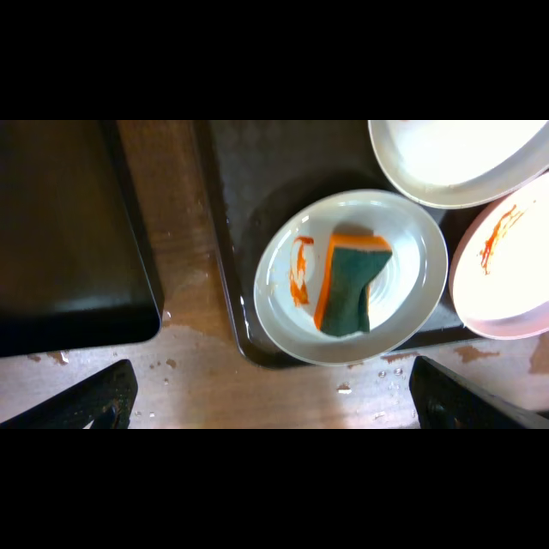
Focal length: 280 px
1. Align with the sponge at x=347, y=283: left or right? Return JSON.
{"result": "right"}
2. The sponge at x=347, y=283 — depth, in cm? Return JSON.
{"result_cm": 25.0}
